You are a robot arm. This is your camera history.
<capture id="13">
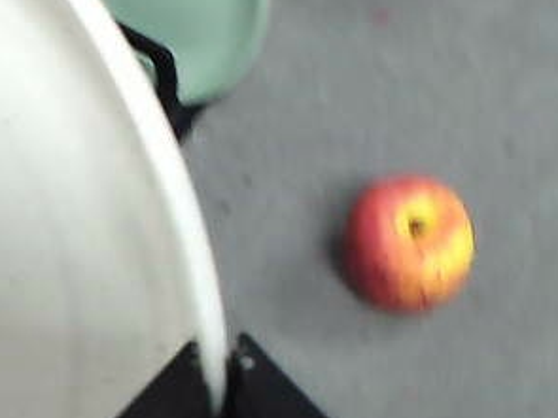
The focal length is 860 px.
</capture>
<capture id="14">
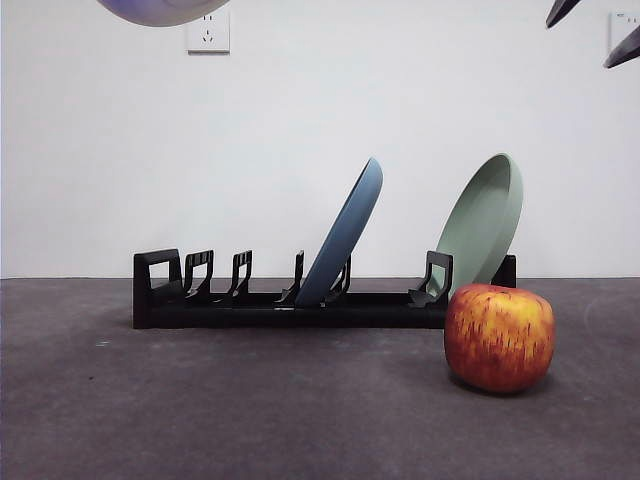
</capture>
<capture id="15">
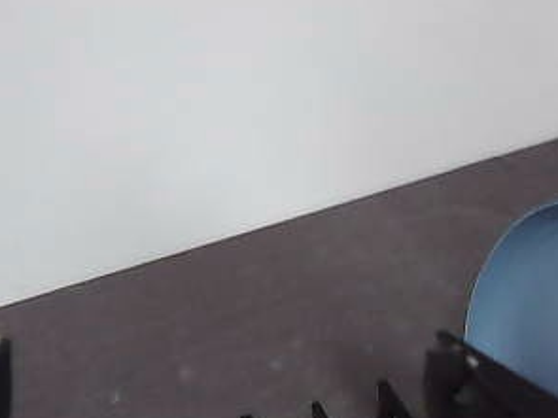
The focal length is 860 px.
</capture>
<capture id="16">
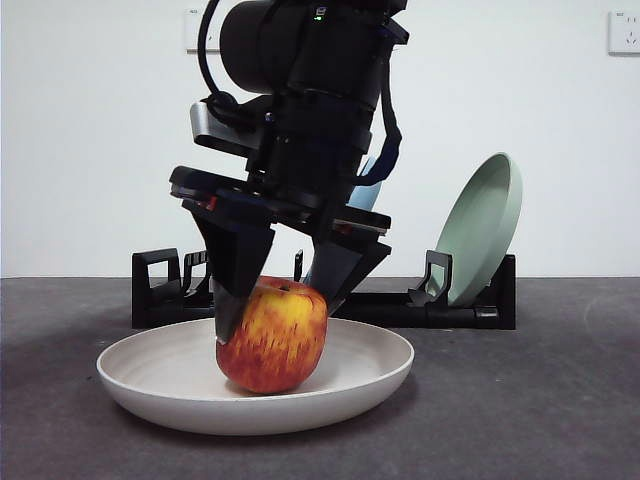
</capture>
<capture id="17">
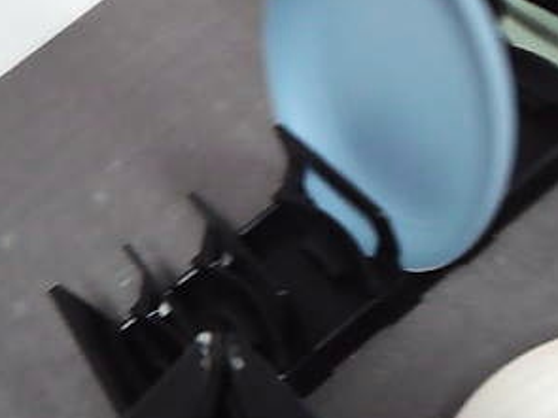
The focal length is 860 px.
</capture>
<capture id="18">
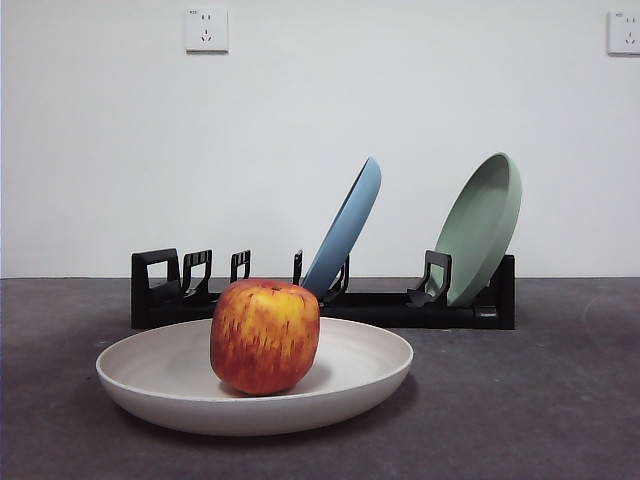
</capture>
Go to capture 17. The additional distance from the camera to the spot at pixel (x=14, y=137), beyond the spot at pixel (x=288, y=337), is 24.5 centimetres.
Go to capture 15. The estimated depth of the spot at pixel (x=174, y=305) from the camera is 85.1 centimetres.
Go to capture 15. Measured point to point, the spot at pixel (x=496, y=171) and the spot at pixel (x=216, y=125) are 31.9 centimetres apart.
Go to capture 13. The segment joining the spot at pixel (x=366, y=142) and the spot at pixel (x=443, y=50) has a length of 9.0 centimetres.
